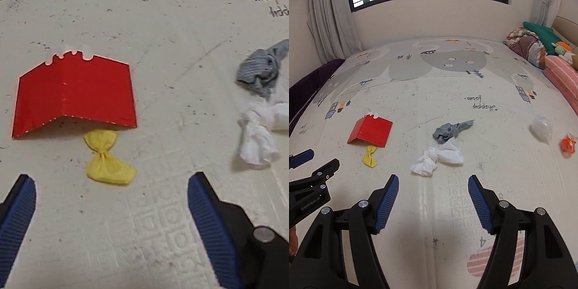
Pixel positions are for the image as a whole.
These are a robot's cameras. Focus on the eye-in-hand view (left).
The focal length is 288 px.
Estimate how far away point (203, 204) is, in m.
0.097
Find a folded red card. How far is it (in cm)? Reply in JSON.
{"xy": [74, 98], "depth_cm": 29.0}
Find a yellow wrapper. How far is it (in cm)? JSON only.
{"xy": [109, 161], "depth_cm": 28.3}
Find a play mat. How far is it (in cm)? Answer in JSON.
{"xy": [156, 271], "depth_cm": 22.5}
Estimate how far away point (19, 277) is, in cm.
22.9
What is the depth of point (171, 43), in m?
0.366
